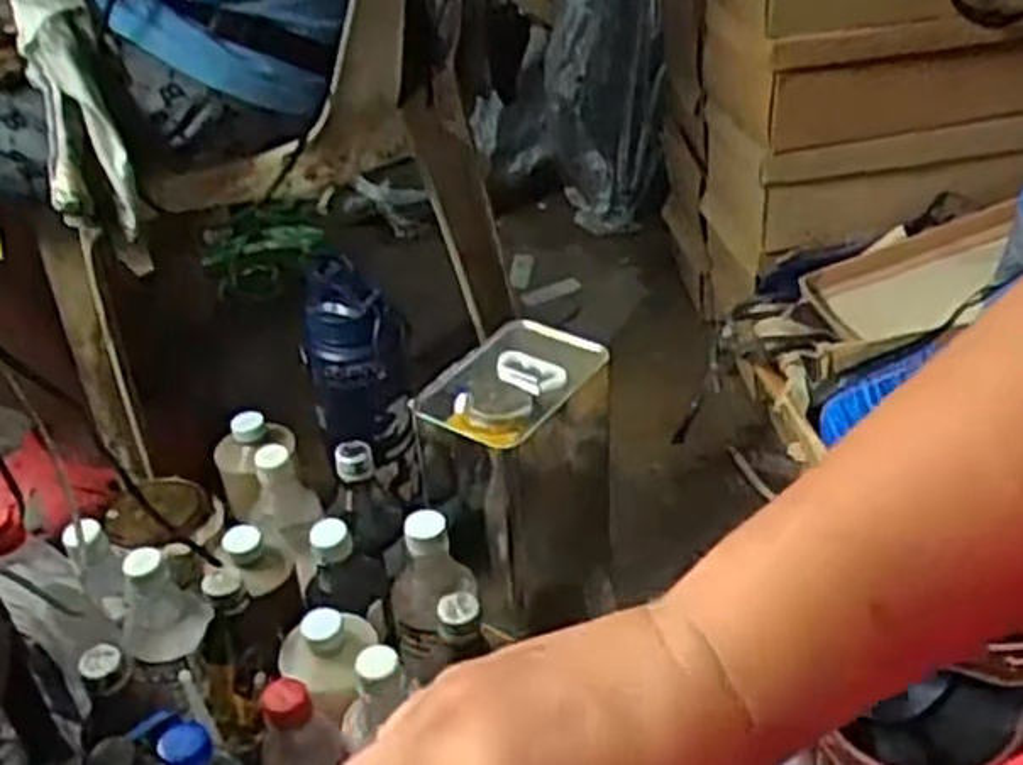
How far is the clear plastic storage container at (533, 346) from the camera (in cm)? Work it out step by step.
Edges: (413, 413), (608, 351)
Real size ≈ 17.0 cm
Size in the image = √((608 - 413)² + (413 - 351)²) = 205 px
Focal length ≈ 1080 px
Distance from the camera = focal length · real size / size in the image = 1080 · 17.0 / 205 = 89.6 cm
